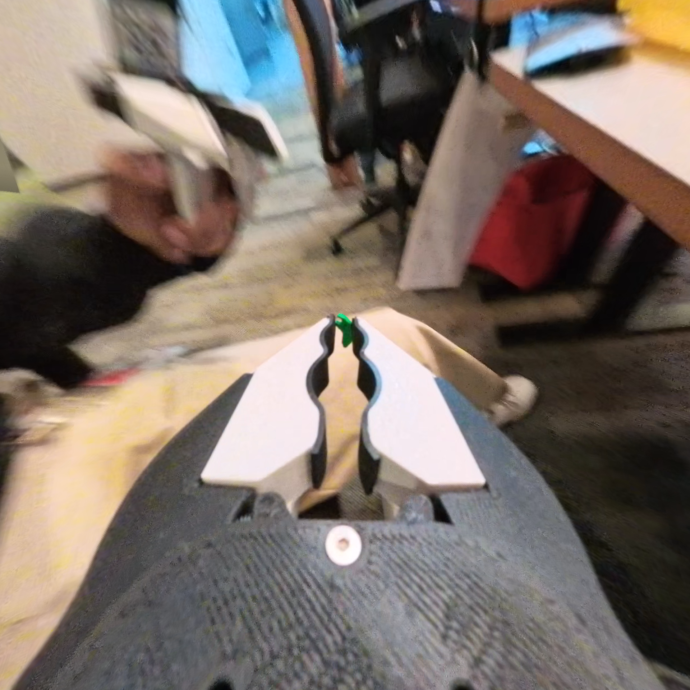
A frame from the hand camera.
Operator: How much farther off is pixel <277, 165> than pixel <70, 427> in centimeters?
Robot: Roughly 212.9cm farther from the camera.
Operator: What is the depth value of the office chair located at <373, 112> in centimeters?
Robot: The camera is 78.8cm from the office chair located at <373, 112>.
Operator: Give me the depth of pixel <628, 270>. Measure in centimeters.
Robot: Its depth is about 69.6cm.
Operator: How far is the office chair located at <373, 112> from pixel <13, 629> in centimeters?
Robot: They're about 104.7cm apart.
